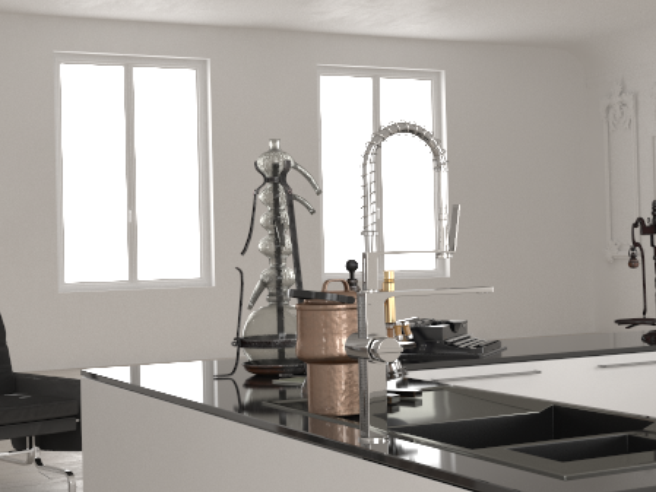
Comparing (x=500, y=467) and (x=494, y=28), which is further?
(x=494, y=28)

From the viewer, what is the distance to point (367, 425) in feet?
7.60

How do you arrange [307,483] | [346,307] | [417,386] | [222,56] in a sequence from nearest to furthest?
[307,483]
[346,307]
[417,386]
[222,56]

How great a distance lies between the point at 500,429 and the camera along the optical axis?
2654 mm

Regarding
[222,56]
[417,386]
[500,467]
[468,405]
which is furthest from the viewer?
[222,56]

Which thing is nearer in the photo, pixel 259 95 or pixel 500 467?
pixel 500 467

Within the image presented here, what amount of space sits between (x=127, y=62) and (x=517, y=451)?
13.0 meters

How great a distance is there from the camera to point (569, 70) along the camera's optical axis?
1710 centimetres

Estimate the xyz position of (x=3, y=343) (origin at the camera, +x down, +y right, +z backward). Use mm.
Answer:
(532, -1761, -7207)

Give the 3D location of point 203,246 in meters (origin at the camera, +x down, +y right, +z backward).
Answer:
(0.00, -1.42, -15.04)

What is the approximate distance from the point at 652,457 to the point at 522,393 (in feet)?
6.20

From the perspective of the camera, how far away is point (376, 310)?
7.61ft

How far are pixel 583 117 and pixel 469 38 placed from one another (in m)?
2.17

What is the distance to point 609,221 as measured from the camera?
16810mm

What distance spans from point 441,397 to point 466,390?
102 mm

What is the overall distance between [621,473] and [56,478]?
580cm

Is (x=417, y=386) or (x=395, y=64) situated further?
(x=395, y=64)

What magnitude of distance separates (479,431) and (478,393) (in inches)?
13.3

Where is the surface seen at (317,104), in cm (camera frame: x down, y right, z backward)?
(-172, -12, -1567)

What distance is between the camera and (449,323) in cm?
425

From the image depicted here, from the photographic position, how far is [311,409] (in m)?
2.69

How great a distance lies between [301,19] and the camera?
575 inches

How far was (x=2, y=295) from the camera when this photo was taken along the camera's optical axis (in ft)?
45.8
